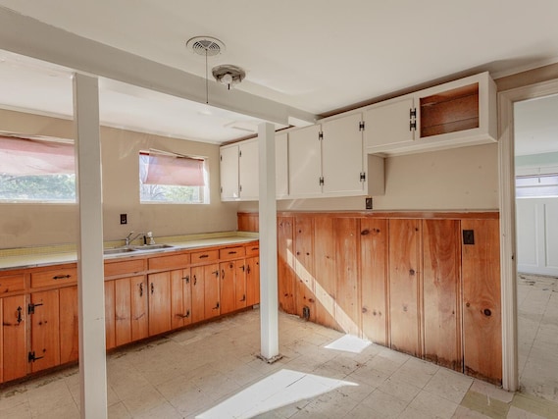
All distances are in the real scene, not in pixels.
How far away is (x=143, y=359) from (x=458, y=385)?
2.57m

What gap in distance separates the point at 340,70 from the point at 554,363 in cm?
296

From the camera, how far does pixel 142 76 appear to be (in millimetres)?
1901

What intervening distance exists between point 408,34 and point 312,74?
677 mm

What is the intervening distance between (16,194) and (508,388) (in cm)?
434

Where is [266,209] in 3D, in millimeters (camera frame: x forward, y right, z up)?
(2751, -117, 0)

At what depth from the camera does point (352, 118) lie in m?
2.83

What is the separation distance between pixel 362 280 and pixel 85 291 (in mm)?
2422

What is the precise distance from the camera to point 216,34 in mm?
1676

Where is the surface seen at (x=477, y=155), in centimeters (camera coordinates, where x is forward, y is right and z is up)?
(247, 154, 42)

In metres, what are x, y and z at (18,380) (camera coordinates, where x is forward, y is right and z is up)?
(2.33, -2.04, -1.33)

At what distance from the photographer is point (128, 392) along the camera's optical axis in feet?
7.32

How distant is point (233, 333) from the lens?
10.8 ft

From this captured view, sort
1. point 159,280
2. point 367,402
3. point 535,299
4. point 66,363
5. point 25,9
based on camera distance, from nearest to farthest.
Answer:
point 25,9 → point 367,402 → point 66,363 → point 159,280 → point 535,299

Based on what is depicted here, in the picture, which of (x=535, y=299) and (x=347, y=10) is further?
(x=535, y=299)

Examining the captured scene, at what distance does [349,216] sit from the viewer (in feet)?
10.6

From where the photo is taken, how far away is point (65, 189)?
9.98 ft

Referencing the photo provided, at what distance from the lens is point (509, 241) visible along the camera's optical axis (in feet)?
7.52

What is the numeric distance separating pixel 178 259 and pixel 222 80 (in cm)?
193

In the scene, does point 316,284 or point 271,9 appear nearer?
point 271,9

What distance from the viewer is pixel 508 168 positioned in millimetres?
2292

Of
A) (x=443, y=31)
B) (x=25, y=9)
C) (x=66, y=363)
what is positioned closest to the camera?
(x=25, y=9)

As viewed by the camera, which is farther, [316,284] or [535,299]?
[535,299]
